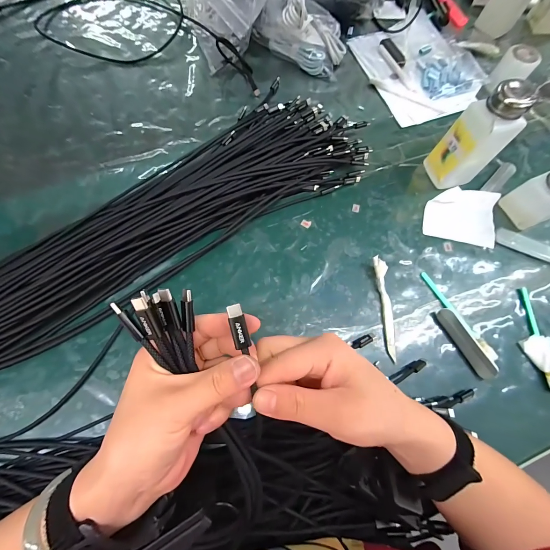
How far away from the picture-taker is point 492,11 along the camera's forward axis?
0.486 metres

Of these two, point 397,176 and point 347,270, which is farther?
point 397,176

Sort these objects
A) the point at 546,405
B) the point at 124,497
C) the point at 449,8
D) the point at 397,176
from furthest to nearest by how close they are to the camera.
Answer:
1. the point at 449,8
2. the point at 397,176
3. the point at 546,405
4. the point at 124,497

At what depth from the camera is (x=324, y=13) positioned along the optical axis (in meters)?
0.451

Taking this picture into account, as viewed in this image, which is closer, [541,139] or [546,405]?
[546,405]

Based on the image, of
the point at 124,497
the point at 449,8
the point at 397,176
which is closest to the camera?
the point at 124,497

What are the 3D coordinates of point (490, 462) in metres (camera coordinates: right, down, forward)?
(0.176, 0.153, 0.219)

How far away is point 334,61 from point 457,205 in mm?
313

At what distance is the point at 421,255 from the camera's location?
351mm

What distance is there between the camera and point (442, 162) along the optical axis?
0.362 meters

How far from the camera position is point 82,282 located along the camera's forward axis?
0.310 metres

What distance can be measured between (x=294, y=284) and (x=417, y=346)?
0.161 m

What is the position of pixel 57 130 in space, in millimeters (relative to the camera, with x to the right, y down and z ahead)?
(-337, -223, 416)

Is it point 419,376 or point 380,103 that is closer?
point 419,376

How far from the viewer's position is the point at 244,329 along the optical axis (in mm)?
157

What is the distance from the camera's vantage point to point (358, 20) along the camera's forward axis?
20.21 inches

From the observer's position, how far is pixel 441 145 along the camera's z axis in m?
0.357

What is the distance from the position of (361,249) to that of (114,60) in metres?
0.525

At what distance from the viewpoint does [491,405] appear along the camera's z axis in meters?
0.299

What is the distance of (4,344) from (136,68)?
464 mm

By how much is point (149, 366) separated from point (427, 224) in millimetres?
371

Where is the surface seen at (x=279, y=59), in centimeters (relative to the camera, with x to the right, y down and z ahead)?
(0.9, -38.0, 47.4)

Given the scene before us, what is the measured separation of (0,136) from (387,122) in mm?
599
